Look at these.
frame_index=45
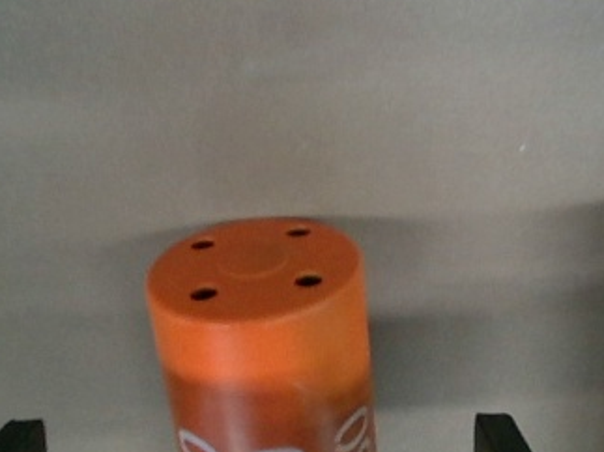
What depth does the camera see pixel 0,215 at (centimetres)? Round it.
17 cm.

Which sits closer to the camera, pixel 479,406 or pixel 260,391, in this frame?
Pixel 260,391.

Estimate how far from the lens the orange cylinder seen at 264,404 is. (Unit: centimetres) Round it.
14 cm.

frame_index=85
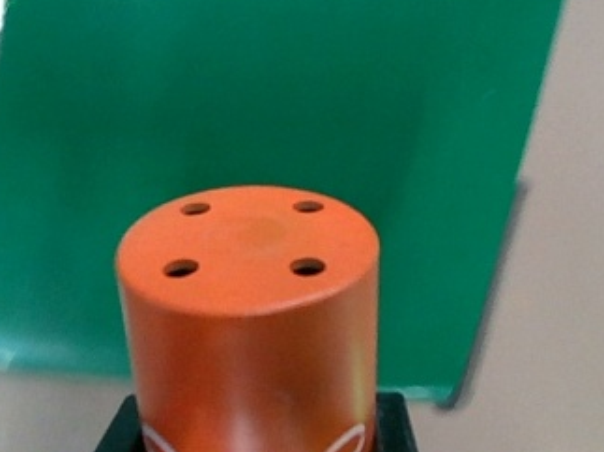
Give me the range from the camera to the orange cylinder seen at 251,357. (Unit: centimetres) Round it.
11 cm.

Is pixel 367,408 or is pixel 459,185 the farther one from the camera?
Pixel 459,185.

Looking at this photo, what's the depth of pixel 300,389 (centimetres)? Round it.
11 cm.

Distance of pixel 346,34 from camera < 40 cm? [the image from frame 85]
Yes.

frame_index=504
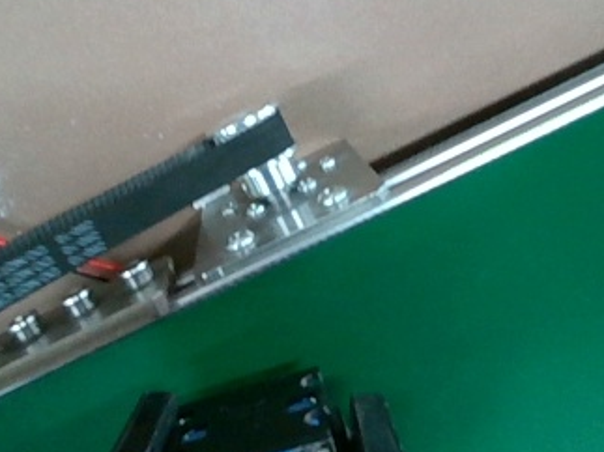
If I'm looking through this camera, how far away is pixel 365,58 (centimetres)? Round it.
22 cm.

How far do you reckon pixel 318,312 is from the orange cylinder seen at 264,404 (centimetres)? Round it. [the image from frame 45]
2 cm.

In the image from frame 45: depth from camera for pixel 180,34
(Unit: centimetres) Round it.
15 cm.

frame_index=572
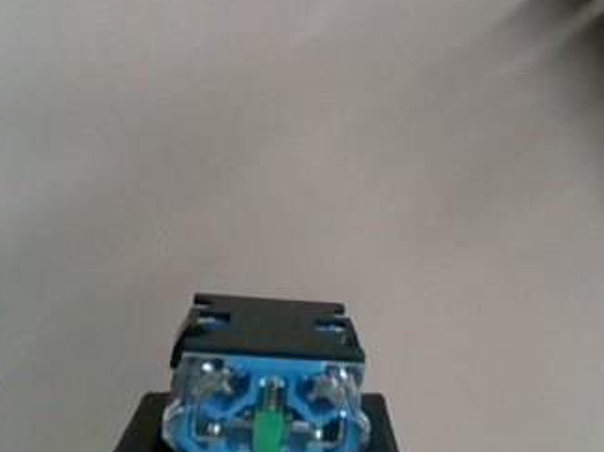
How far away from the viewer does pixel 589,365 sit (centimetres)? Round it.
33 cm.

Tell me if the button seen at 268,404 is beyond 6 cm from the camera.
Yes.

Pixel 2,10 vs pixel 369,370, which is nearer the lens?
Pixel 2,10.

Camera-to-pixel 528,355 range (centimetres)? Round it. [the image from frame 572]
32 cm.

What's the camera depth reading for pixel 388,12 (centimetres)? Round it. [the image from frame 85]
19 cm.

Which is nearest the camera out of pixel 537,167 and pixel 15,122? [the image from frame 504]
Pixel 537,167.

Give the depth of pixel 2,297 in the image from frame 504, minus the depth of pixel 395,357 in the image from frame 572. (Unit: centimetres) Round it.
-15 cm.

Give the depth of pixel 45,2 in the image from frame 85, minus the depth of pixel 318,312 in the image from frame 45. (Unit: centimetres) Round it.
3 cm.

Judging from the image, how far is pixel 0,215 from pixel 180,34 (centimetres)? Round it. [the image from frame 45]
6 cm.

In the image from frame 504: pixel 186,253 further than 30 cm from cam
No.

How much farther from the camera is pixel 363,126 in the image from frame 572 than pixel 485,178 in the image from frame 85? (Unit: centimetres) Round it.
6 cm.

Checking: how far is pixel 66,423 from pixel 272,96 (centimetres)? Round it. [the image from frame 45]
10 cm.

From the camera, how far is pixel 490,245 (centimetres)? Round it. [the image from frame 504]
17 cm.

